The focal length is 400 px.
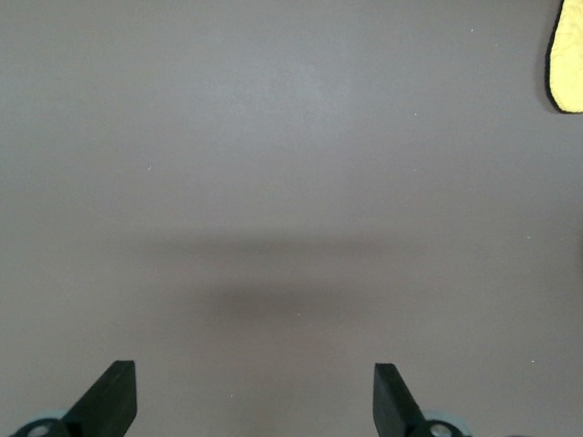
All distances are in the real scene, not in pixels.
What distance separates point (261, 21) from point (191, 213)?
0.276 metres

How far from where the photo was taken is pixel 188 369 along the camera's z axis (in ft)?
1.984

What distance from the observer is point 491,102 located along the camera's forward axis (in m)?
0.553

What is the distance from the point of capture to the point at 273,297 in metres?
0.588

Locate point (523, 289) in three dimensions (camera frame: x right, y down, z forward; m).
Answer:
(0.341, 0.105, 0.598)

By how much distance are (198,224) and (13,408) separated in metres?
0.416

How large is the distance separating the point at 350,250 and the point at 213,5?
378 mm

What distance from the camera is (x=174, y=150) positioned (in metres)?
0.551

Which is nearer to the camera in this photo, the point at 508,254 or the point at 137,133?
the point at 137,133

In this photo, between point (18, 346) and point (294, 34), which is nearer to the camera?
point (294, 34)

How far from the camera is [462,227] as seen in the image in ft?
1.903

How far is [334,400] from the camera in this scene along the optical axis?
618 mm

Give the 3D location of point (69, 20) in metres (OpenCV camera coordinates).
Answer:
(-0.294, -0.262, 0.522)

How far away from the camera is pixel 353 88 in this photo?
545 millimetres

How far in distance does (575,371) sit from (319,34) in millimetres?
627

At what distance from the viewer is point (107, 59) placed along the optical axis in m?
0.531

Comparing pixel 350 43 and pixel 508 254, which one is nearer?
pixel 350 43

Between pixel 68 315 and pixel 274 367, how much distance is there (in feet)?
1.038

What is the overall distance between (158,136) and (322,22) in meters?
0.267

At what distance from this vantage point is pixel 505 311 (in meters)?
0.603

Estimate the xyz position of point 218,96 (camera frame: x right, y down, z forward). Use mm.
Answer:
(-99, -165, 541)
